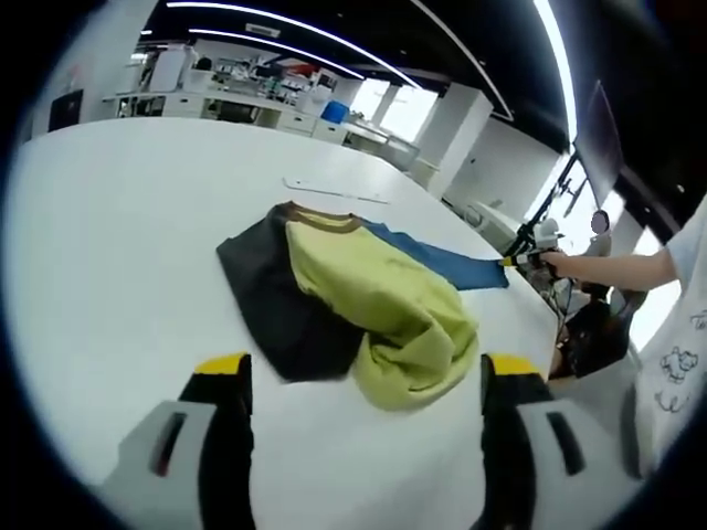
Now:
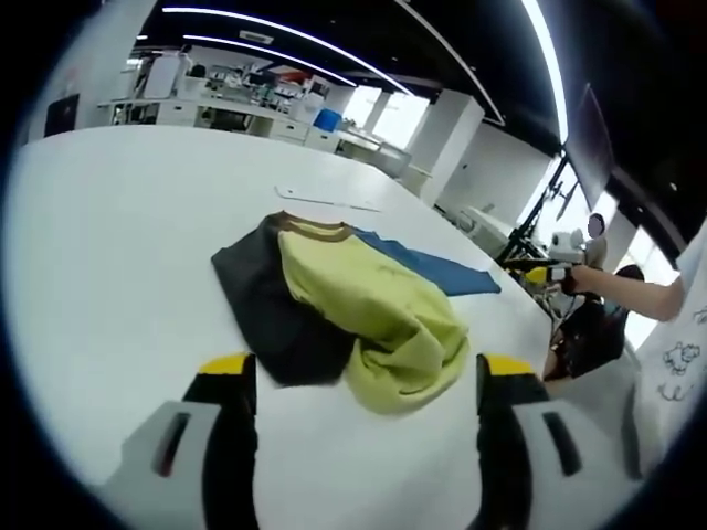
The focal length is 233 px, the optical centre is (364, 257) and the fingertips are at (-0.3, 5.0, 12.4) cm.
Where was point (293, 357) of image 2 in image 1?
[301, 352]
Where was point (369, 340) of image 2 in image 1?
[378, 335]
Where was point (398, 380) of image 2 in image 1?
[407, 376]
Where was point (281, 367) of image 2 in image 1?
[287, 362]
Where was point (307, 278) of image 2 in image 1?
[315, 270]
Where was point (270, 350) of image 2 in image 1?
[277, 345]
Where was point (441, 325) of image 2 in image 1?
[451, 320]
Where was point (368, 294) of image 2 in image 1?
[377, 287]
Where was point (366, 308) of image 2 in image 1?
[375, 302]
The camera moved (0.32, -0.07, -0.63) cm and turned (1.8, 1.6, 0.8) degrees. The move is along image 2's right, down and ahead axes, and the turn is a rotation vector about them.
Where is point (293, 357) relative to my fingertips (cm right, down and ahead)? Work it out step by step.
Match in image 1: (301, 352)
Lens distortion: small
Corrected for the turn = (301, 352) rotated by (-1.8, -1.6, -0.8) degrees = (294, 362)
Parallax in y = 362 − 357 = 5 px, too small to triangulate
Estimated depth ≈ 18.1 cm
Right of the camera ≈ -6.1 cm
Down from the camera ≈ 8.6 cm
From the fingertips = (right, down, depth) − fingertips = (-6.1, 8.6, 18.1) − (-0.3, 5.0, 12.4) = (-5.8, 3.6, 5.7) cm
Is that point where the fingertips would close? no
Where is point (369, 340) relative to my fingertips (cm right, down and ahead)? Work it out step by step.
Match in image 1: (378, 335)
Lens distortion: small
Corrected for the turn = (378, 335) rotated by (-1.8, -1.6, -0.8) degrees = (373, 343)
Parallax in x = 373 − 369 = 4 px, too small to triangulate
Estimated depth ≈ 22.0 cm
Right of the camera ≈ 0.5 cm
Down from the camera ≈ 8.2 cm
From the fingertips = (right, down, depth) − fingertips = (0.5, 8.2, 22.0) − (-0.3, 5.0, 12.4) = (0.8, 3.2, 9.6) cm
Is that point where the fingertips would close? no
